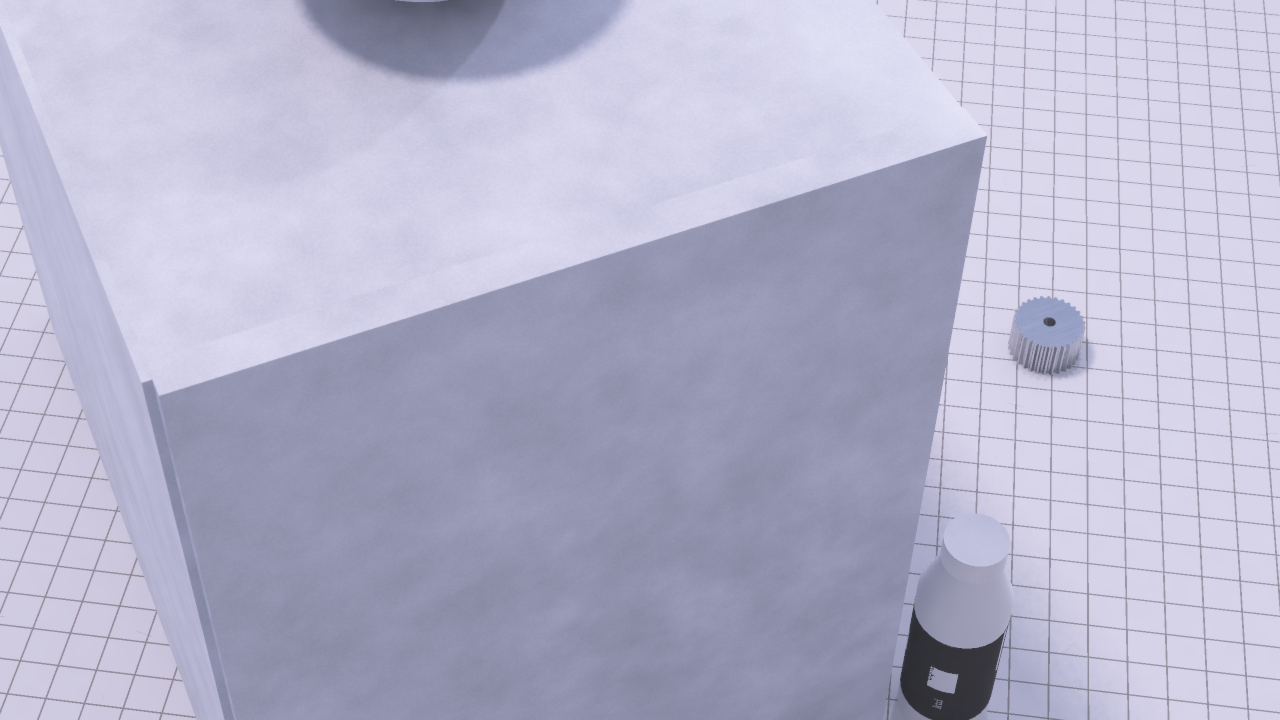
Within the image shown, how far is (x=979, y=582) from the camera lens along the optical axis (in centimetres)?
96.5

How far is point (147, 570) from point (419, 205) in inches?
15.30

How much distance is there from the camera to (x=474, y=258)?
2.357 ft

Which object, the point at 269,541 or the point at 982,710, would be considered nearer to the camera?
the point at 269,541

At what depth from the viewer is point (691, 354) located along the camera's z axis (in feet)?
2.552

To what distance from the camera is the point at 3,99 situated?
0.941 meters

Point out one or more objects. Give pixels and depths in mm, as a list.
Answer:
- bottle [958,624]: 980 mm

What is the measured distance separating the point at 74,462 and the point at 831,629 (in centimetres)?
44.2

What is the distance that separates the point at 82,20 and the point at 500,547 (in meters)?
0.251

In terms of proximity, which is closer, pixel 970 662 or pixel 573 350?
pixel 573 350

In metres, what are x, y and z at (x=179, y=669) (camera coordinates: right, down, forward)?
(-0.227, 0.153, 1.058)

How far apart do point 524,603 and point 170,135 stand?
0.230 meters

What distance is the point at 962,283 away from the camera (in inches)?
49.43

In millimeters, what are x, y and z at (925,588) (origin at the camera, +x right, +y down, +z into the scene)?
(132, 105, 989)

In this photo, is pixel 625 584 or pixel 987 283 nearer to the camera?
pixel 625 584

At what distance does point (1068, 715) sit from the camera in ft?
3.477

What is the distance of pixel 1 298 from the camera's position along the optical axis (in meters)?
1.239

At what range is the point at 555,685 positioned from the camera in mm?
898
